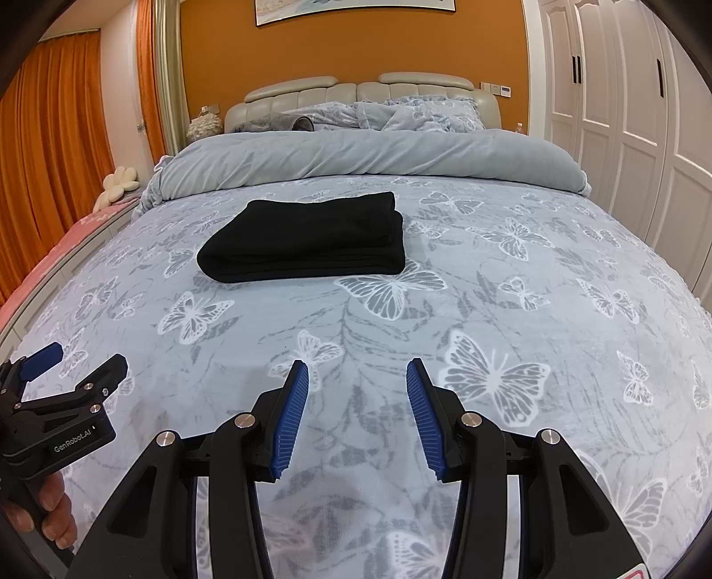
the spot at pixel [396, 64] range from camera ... 1355 mm
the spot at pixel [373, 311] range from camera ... 312 mm
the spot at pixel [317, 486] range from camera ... 167 mm
